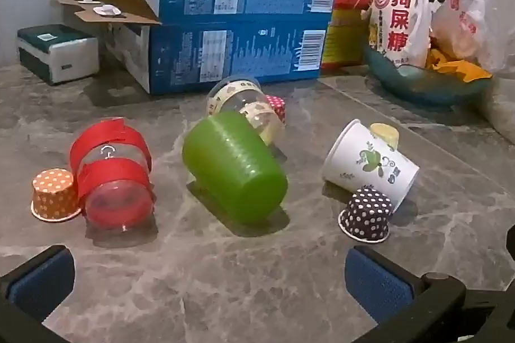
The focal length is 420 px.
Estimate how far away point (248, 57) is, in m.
0.59
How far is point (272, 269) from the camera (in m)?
0.30
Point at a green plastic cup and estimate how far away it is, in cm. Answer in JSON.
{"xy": [225, 153], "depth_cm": 33.4}
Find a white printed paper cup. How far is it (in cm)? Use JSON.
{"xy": [360, 158], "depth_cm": 35.3}
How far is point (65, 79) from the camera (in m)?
0.58
